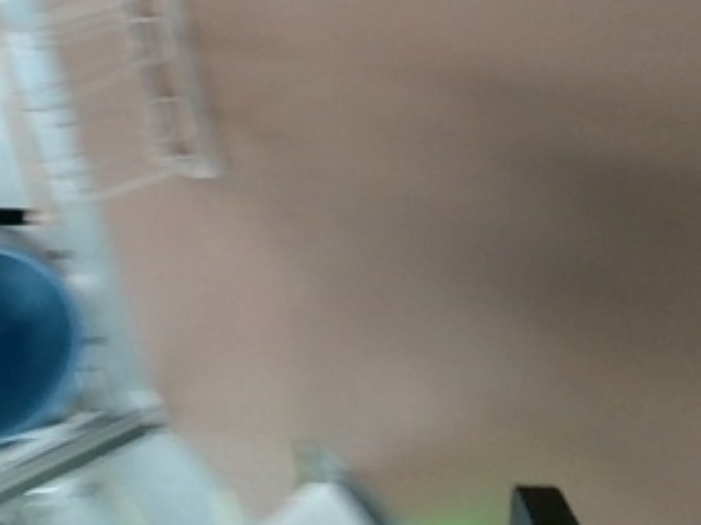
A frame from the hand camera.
farther from lens, the rack near <105, 80> or the surface at <516, 238>: The rack near <105, 80>.
farther from lens, the surface at <466, 335> or the surface at <162, 377>: The surface at <162, 377>.
farther from lens, the surface at <380, 357> or the surface at <142, 40>: The surface at <142, 40>.
farther from lens, the surface at <459, 45> or the surface at <313, 511>: The surface at <313, 511>.
real distance the surface at <162, 377> to the rack near <105, 80>: 512 millimetres.
